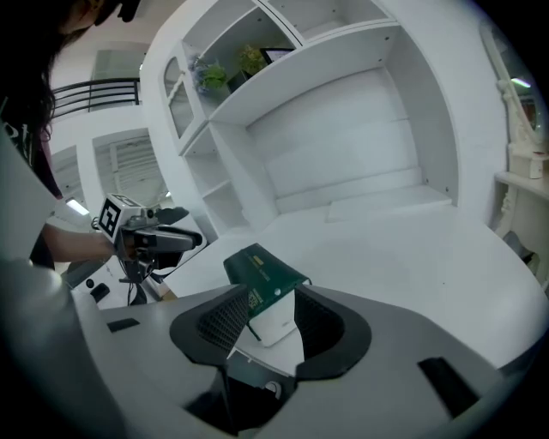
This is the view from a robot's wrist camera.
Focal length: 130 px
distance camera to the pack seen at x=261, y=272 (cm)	17
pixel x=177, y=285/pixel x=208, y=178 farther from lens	pixel x=208, y=178
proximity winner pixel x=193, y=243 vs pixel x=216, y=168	pixel x=193, y=243
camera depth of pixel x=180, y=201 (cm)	130
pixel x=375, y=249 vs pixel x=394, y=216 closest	pixel x=375, y=249
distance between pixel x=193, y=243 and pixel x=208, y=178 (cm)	61
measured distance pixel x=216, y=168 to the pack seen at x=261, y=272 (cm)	75
